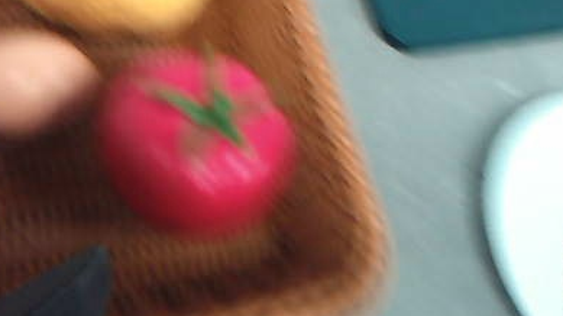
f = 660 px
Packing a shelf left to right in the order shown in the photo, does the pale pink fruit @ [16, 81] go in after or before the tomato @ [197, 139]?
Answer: Before.
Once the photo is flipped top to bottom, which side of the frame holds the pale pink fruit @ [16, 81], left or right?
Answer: Left.
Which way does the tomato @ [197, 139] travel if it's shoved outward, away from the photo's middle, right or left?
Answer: Left.
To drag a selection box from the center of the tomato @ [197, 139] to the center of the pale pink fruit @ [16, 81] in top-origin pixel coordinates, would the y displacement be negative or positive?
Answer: Negative.
